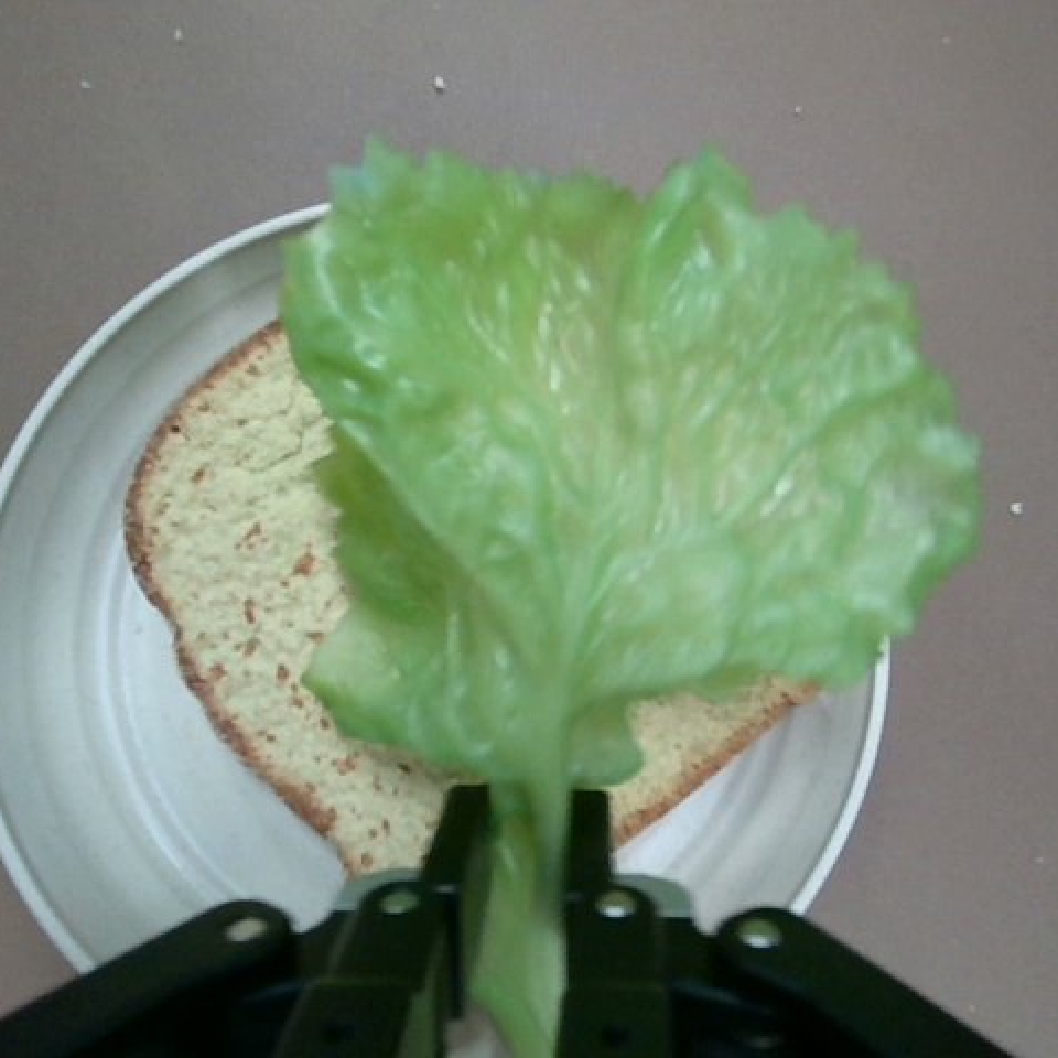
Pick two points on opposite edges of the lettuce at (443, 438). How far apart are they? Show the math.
Actual size ~ 9.7 cm
Opposite edges: (283, 301), (735, 688)
Size in the image = sqrt((735 - 283)**2 + (688 - 301)**2) = 595 px
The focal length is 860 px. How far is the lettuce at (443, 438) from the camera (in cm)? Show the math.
Distance from the camera = focal length * actual size / size in the image = 860 * 9.7 / 595 = 14.0 cm
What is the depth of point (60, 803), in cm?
17.9
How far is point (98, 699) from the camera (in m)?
0.189
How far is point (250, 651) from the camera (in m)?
0.184
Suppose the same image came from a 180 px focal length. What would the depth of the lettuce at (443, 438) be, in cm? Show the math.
Distance from the camera = focal length * actual size / size in the image = 180 * 9.7 / 595 = 2.9 cm
